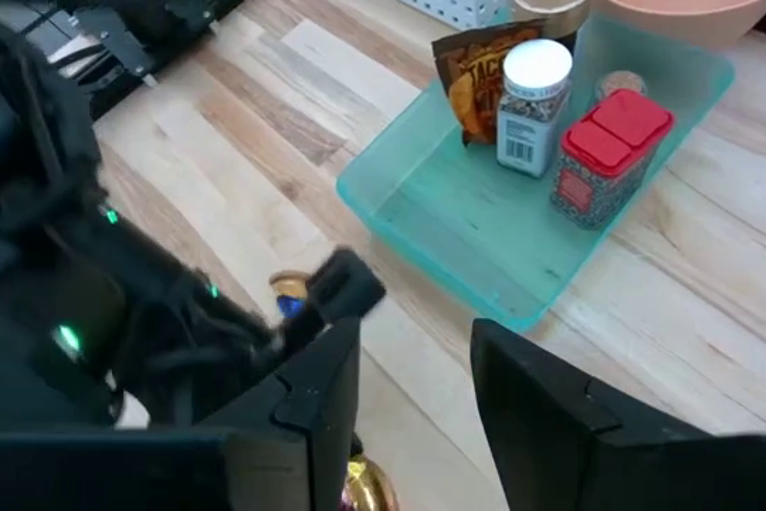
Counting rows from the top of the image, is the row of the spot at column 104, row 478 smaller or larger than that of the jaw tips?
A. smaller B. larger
B.
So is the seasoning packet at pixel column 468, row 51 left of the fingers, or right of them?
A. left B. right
B.
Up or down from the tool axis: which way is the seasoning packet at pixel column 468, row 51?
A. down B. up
B.
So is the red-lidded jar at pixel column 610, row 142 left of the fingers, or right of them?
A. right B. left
A.
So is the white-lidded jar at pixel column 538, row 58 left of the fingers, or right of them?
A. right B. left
A.
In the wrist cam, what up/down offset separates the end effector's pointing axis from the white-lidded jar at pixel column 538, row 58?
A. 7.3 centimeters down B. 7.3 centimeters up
B.
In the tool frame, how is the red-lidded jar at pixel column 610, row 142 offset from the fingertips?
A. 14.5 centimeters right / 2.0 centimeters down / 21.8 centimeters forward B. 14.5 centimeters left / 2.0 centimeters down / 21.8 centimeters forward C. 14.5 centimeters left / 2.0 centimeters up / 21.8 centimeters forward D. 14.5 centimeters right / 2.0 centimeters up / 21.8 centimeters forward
D.
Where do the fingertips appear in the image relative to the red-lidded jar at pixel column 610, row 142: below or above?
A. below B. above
A.
